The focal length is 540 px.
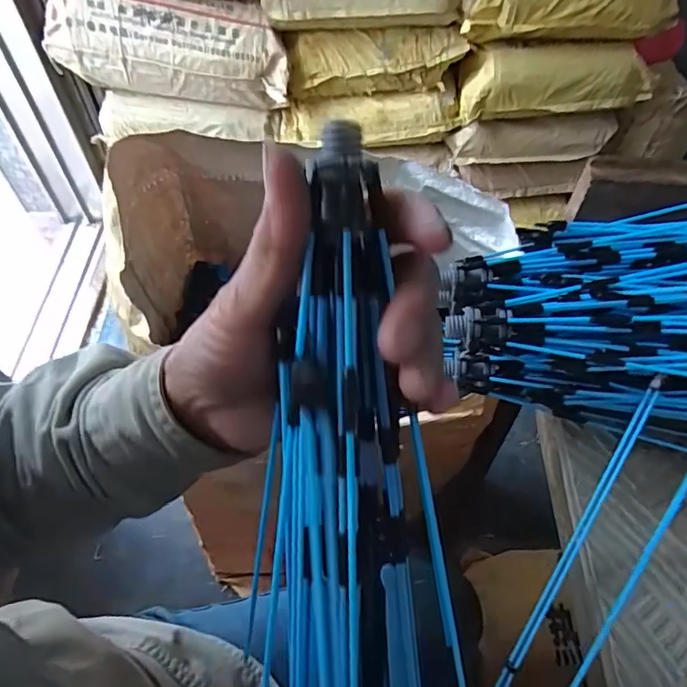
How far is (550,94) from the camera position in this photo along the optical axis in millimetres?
1205

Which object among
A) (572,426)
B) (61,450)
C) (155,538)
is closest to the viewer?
(61,450)

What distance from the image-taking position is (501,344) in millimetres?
300

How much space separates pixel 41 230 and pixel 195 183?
107.7cm

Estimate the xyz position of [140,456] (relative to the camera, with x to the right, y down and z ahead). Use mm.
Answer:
(-90, 52, 246)

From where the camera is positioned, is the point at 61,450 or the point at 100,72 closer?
the point at 61,450

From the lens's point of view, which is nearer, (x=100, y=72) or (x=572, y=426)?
(x=572, y=426)

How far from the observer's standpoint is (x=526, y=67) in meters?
1.174

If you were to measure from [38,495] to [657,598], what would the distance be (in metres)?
0.329

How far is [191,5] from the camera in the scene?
1112mm

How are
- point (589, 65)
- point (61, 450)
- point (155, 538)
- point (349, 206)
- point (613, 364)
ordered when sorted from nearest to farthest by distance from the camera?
point (349, 206) < point (61, 450) < point (613, 364) < point (155, 538) < point (589, 65)

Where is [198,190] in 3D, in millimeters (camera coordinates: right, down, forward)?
(-163, -170, 649)

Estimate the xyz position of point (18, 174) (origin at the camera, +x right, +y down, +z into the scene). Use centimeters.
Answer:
(-78.8, -40.3, 143.6)

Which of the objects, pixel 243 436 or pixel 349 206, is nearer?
pixel 349 206

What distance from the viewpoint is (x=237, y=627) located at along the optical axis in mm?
449

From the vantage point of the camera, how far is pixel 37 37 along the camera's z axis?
1174 mm

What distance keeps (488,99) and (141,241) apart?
87.9cm

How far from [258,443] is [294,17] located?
1114 millimetres

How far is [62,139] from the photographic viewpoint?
1353 mm

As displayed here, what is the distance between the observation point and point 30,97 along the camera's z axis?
128.2 centimetres

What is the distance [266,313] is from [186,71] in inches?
45.94

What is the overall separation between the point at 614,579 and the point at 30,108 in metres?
1.463

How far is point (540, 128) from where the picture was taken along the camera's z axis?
4.121 feet
